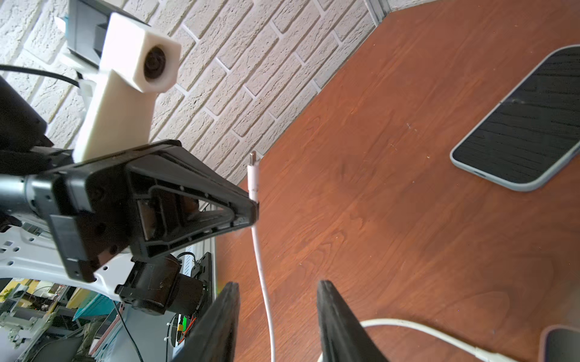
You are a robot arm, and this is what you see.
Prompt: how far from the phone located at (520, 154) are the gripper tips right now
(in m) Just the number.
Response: 0.254

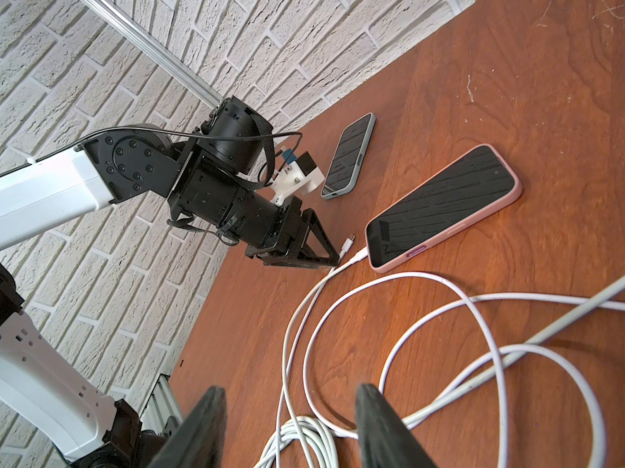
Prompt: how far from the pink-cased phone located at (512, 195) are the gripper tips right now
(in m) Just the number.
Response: 0.248

